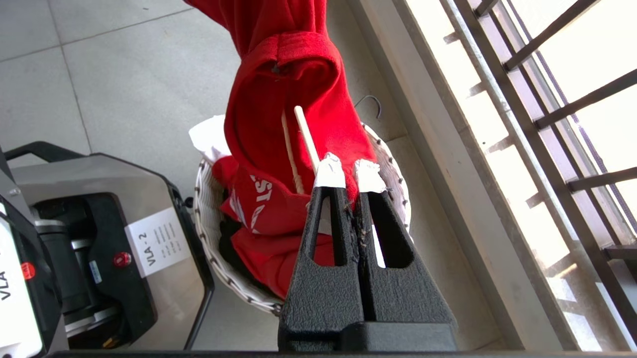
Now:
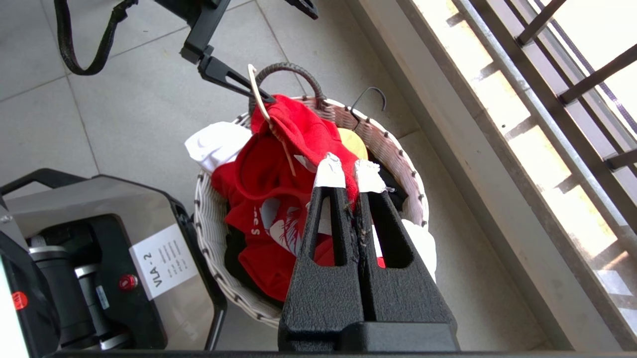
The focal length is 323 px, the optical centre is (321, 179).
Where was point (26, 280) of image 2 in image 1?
[34, 252]
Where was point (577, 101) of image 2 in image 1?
[549, 128]
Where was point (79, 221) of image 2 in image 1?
[76, 197]
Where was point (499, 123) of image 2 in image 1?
[480, 140]
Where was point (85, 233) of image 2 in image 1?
[79, 209]
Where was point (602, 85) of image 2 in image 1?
[573, 115]
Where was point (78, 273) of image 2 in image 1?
[73, 247]
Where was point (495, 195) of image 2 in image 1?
[470, 203]
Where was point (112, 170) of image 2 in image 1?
[104, 146]
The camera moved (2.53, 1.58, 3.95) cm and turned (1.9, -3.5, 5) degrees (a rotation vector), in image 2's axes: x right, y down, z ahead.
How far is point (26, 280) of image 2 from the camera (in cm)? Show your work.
Same point in image 1: (34, 252)
Lens distortion: small
Without the rotation = (34, 252) rotated by (-1.9, 3.5, -5) degrees = (73, 282)
Parallax in x = 73 − 26 = 47 px
Pixels from centre = 73 − 321 = -248 px
Depth = (focal length × move right − pixels from centre × move ahead) / parallax = (323 × 2.53 − (-248) × 3.95) / 47 = (817.19 − (-979.6)) / 47 = 1796.79 / 47 = 38.2 cm
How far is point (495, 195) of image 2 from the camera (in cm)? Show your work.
Same point in image 1: (470, 203)
Lens distortion: small
Without the rotation = (470, 203) rotated by (-1.9, 3.5, -5) degrees = (497, 200)
Parallax in y = 200 − 195 = 5 px, too small to triangulate
Depth by eye ≈ 69.8 cm
